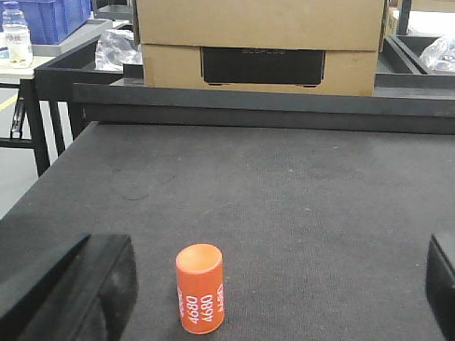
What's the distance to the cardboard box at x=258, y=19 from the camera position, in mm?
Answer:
845
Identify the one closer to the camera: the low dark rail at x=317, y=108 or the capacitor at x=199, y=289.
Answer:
capacitor
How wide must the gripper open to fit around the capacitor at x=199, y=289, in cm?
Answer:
4.3
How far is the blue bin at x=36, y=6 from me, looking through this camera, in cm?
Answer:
134.0
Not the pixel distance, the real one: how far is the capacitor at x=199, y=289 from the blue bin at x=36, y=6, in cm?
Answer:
120.9
